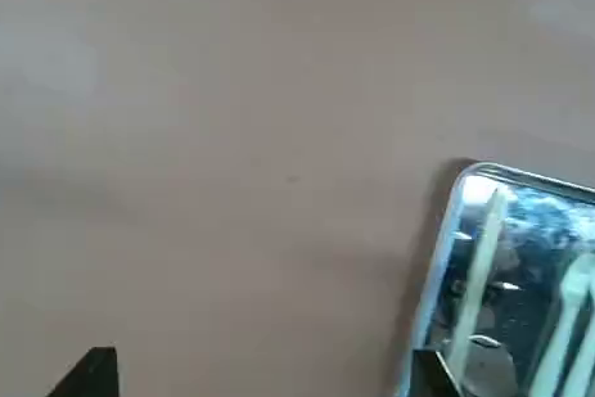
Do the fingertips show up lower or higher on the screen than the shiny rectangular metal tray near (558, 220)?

lower

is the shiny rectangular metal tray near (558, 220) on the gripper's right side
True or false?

true

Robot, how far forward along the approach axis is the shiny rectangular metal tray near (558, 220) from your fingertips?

31.8 centimeters

